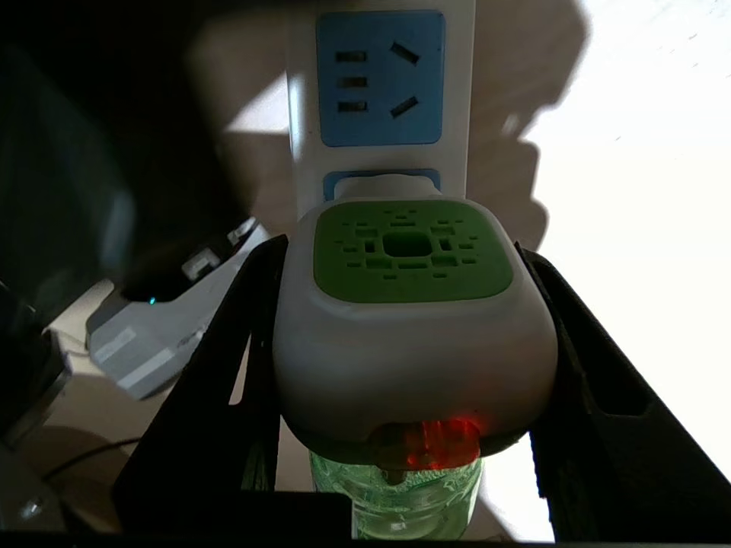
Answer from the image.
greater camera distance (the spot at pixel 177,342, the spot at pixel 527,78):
the spot at pixel 177,342
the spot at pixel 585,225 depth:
0.179 meters
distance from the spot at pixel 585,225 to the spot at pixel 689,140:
0.042 meters
